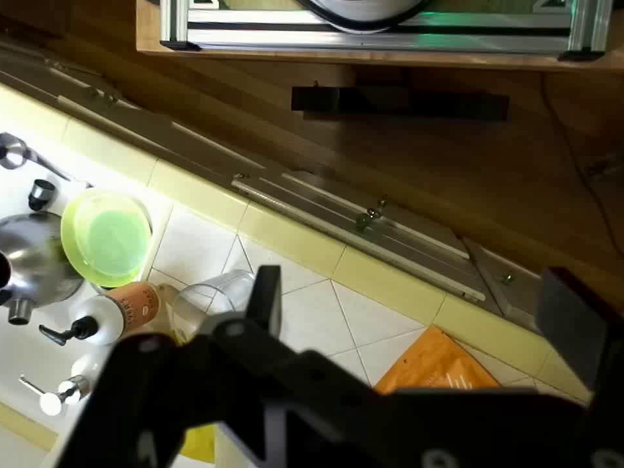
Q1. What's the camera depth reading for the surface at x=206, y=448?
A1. Approx. 0.73 metres.

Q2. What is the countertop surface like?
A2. It is covered in white tiles with a yellow tiled edge.

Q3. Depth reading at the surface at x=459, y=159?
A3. Approx. 1.49 metres.

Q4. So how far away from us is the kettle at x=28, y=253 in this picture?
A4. Approx. 0.89 metres.

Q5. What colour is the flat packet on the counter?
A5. The packet is orange.

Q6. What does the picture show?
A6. A tilted view of a kitchen counter with a metal kettle, a green bowl, a pump bottle, a clear container and an orange packet, with dark gripper parts in the foreground.

